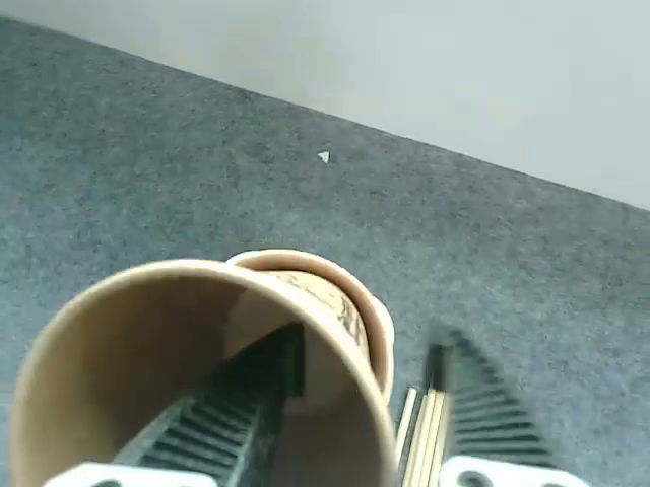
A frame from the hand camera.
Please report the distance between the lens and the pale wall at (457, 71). Roughly 34.6 centimetres.
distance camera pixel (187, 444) 8.3 centimetres from the camera.
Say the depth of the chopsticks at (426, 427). It's about 31.5 centimetres away.
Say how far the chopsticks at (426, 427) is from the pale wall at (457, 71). 26.0 centimetres or so.
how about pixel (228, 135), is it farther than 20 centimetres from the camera yes
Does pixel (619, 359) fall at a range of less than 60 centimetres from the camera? yes
